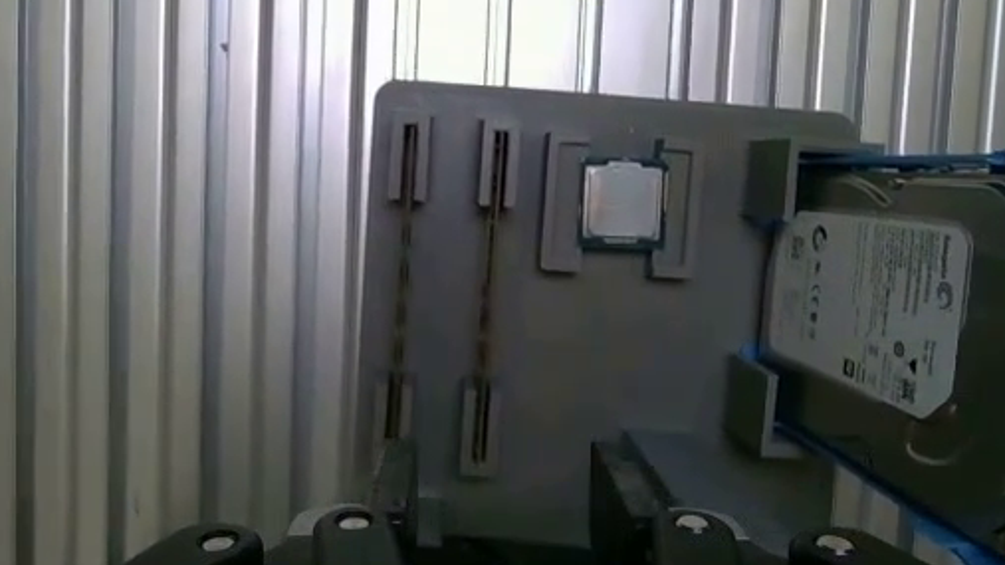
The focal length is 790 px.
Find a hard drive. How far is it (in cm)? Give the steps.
Pixel: (920, 330)
Edges: (921, 165), (921, 510)
Apparent size = 510 - 165 = 345 px
Physical size: about 10.3 cm
Distance from the camera = focal length * physical size / apparent size = 790 * 10.3 / 345 = 23.6 cm
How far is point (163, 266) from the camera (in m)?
0.334
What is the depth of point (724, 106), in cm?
33.2
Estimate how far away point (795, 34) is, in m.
0.337
